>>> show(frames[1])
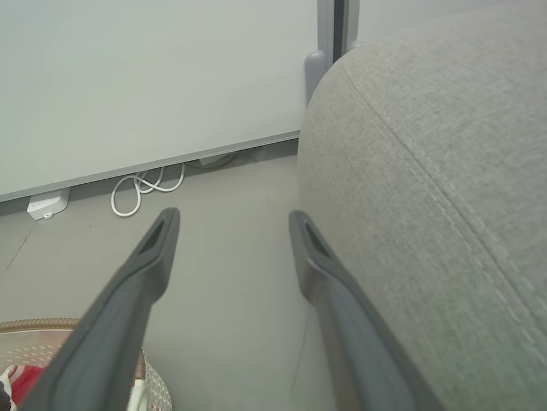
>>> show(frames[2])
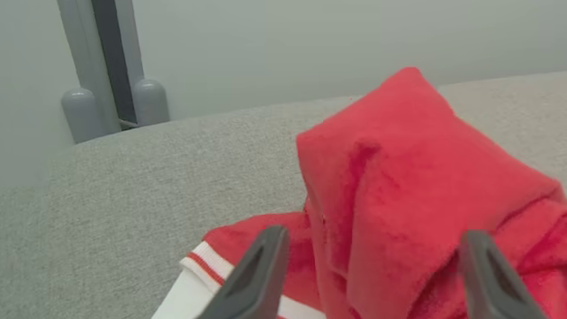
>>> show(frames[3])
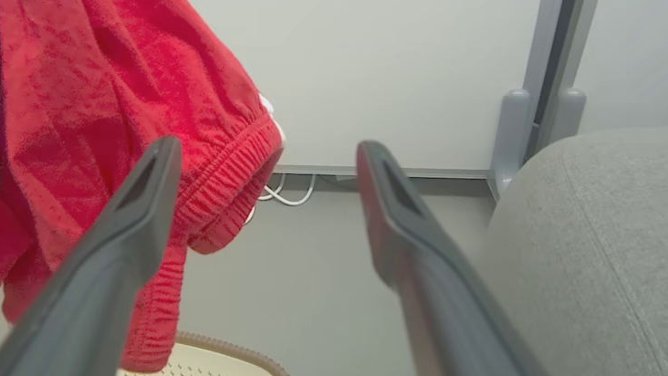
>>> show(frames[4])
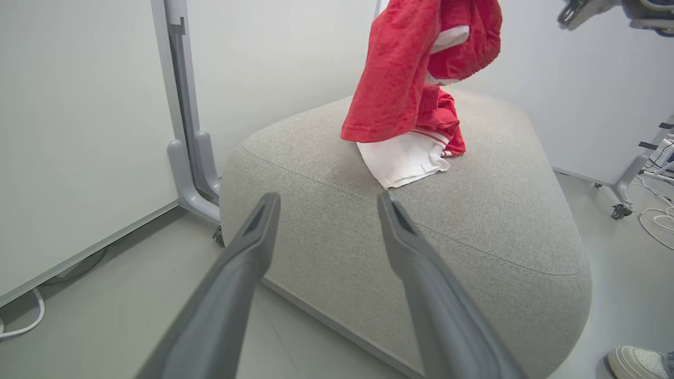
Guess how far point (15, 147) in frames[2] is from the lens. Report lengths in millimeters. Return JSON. {"value_mm": 621}
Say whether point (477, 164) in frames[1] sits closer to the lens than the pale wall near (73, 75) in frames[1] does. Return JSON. {"value": true}
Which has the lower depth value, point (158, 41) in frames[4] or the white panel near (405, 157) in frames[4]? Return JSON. {"value": "white panel near (405, 157) in frames[4]"}
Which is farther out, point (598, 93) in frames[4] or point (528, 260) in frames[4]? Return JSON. {"value": "point (598, 93) in frames[4]"}
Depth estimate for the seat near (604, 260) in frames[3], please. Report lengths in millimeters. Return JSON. {"value_mm": 347}
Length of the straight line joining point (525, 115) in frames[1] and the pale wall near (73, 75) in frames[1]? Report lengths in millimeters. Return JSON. {"value_mm": 625}
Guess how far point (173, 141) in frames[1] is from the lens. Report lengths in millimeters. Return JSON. {"value_mm": 606}
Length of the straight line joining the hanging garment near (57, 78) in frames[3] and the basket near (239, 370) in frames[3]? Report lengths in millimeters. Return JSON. {"value_mm": 447}
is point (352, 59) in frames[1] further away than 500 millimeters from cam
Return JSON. {"value": false}
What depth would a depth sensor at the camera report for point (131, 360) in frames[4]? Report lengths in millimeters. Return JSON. {"value_mm": 424}
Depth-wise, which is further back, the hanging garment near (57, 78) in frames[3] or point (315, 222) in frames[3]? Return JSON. {"value": "point (315, 222) in frames[3]"}
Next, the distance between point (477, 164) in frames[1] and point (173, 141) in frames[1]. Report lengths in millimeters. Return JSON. {"value_mm": 585}
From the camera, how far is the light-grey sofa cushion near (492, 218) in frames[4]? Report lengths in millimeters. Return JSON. {"value_mm": 304}
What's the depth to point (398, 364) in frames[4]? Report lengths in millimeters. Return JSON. {"value_mm": 413}
